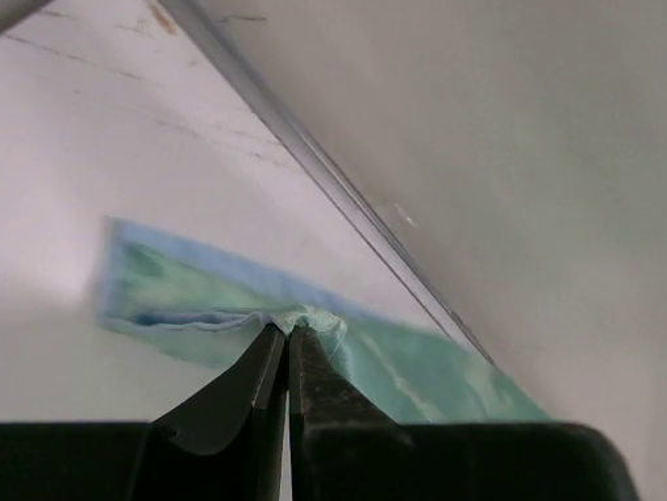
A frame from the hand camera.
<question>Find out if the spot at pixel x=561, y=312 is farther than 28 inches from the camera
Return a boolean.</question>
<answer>false</answer>
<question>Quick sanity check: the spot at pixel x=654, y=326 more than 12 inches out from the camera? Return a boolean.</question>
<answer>true</answer>
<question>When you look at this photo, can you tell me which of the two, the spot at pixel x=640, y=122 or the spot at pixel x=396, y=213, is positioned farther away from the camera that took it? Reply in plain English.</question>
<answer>Of the spot at pixel x=640, y=122 and the spot at pixel x=396, y=213, the camera is farther from the spot at pixel x=396, y=213.</answer>
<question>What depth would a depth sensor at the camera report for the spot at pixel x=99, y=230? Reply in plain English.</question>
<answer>The scene depth at the spot at pixel x=99, y=230 is 15.4 inches.</answer>
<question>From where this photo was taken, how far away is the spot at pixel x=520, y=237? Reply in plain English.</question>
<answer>Relative to the camera, the spot at pixel x=520, y=237 sits at a depth of 20.3 inches.</answer>
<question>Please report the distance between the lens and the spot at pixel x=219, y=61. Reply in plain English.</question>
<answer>The spot at pixel x=219, y=61 appears at a camera distance of 19.2 inches.</answer>
